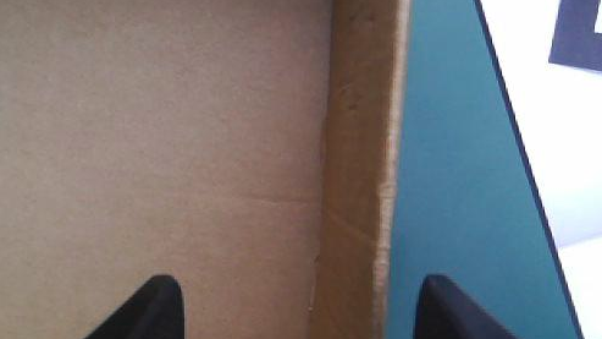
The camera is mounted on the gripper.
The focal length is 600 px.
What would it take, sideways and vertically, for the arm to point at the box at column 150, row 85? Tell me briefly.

5.6 centimeters left and 1.7 centimeters up should do it.

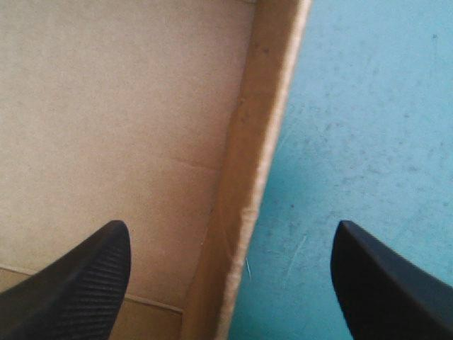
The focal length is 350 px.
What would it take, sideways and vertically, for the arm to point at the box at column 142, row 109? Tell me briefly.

4.7 centimeters left and 2.8 centimeters up should do it.

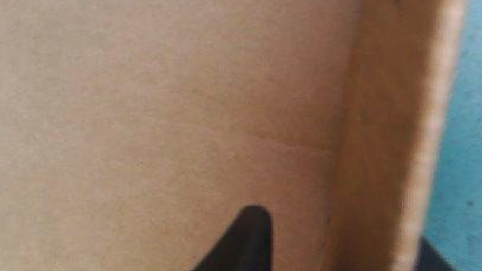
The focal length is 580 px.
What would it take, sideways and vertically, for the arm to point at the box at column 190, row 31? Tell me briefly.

4.1 centimeters left and 2.6 centimeters up should do it.

